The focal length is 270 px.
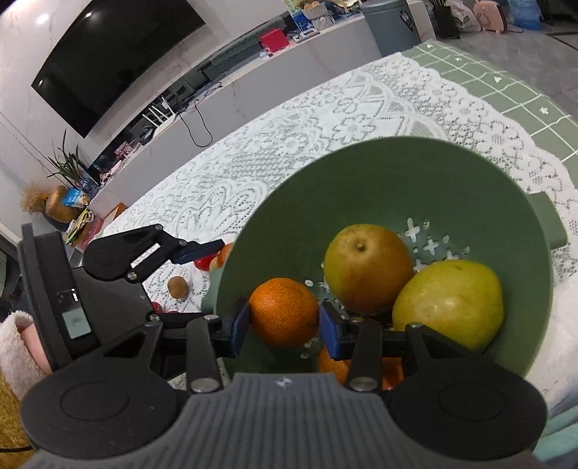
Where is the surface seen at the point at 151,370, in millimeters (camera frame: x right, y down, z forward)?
(-35, 34, 59)

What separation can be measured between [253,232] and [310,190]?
53 millimetres

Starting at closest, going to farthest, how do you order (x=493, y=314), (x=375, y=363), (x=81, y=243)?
(x=375, y=363) < (x=493, y=314) < (x=81, y=243)

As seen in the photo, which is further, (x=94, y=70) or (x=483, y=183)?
(x=94, y=70)

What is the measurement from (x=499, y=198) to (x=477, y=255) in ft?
0.177

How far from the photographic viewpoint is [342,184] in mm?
201

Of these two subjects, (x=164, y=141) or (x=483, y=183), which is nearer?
(x=483, y=183)

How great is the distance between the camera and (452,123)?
250 millimetres

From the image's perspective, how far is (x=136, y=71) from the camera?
1262 millimetres

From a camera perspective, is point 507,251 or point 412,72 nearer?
point 507,251

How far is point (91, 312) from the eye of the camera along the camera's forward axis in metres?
0.151

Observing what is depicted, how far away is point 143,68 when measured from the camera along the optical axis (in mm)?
1254

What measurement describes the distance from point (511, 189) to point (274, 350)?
0.593 feet

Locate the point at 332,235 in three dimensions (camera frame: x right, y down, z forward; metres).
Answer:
(0.040, -0.006, 0.224)

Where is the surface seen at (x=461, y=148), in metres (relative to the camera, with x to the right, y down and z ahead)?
(0.110, -0.058, 0.135)

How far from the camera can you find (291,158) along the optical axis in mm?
366

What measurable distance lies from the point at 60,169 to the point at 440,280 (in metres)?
2.520

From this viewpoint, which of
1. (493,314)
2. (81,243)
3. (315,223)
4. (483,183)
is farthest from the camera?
(81,243)

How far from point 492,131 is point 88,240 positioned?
246.5 centimetres

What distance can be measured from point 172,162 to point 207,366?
1822 mm

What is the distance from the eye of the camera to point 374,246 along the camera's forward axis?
0.500 ft

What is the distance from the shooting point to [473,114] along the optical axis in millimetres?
240

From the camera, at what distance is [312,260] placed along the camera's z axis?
22.6 centimetres
